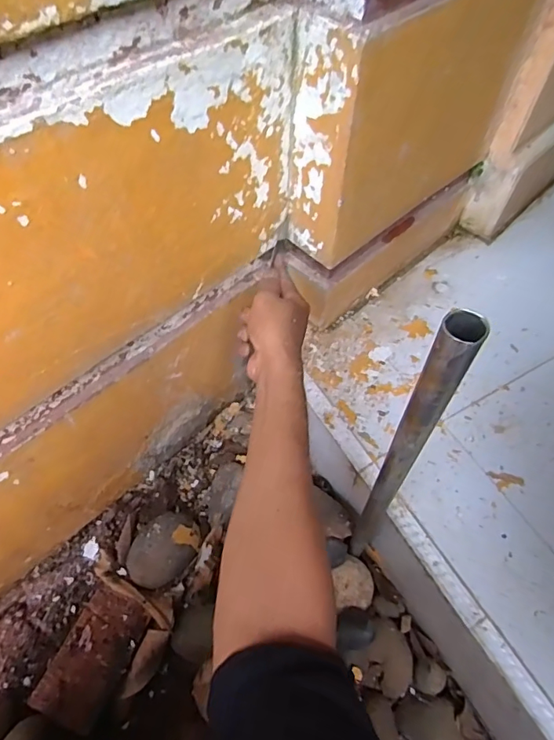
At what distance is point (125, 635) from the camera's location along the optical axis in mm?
631

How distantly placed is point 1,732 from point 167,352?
479 mm

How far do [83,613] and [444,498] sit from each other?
483 millimetres

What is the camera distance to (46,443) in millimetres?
540

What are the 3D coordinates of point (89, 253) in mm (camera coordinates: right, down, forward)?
(-165, -103, 426)

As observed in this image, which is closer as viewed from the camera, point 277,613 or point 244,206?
point 277,613

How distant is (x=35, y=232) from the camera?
37.8cm

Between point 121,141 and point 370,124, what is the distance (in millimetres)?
240

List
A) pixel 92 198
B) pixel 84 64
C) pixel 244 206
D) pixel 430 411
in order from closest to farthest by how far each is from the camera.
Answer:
1. pixel 430 411
2. pixel 84 64
3. pixel 92 198
4. pixel 244 206

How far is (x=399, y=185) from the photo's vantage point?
605 millimetres

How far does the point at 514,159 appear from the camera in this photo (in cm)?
71.2

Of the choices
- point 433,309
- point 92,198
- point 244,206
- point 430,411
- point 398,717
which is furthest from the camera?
point 433,309

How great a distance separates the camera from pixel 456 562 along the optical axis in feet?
1.747

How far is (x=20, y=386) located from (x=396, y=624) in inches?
21.60

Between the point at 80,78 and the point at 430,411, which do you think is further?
the point at 80,78

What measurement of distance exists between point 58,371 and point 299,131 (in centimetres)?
35.0

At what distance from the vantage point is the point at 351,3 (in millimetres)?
395

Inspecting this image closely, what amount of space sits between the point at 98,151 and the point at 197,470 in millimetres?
520

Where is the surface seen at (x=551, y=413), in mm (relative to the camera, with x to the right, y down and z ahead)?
(361, 57, 637)

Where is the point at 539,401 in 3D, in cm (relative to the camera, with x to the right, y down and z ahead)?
(35.2, 4.3, 64.9)

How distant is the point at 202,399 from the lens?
0.732m

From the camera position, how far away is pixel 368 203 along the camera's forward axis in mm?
576

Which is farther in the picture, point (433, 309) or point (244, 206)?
point (433, 309)
